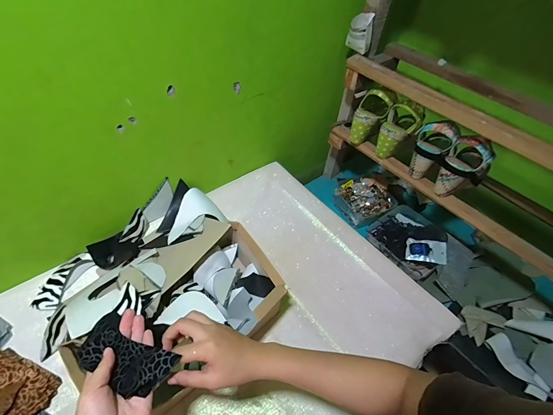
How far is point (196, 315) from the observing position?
1.271 feet

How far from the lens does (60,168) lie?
20.22 inches

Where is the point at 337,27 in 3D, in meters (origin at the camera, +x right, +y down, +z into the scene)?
(0.149, -0.441, 0.720)

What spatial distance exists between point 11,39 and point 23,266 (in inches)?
16.84

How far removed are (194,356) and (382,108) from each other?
2.530ft

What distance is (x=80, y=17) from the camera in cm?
40.6

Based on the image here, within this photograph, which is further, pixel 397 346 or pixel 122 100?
pixel 397 346

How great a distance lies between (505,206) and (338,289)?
0.52 meters

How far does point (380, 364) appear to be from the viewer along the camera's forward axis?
0.38 metres

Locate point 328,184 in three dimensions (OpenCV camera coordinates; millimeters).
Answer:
(193, -84, 1085)

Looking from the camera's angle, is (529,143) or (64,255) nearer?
(529,143)

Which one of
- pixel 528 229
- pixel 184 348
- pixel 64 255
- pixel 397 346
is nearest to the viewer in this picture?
pixel 184 348

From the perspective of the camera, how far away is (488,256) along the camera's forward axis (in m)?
0.79

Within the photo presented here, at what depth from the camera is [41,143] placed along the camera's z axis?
1.541 ft

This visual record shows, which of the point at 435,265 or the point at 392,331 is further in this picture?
the point at 435,265

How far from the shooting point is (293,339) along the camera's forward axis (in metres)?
0.58

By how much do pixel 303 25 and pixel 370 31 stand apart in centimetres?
17.0

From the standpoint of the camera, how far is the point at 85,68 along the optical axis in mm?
447

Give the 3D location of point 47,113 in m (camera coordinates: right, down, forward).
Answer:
(-0.352, -0.144, 0.451)

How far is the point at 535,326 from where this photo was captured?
67.9 cm

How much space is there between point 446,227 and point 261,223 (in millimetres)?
638

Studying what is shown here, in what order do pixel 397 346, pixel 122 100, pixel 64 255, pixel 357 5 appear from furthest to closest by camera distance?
pixel 357 5
pixel 64 255
pixel 397 346
pixel 122 100

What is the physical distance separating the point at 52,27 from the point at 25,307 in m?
0.50
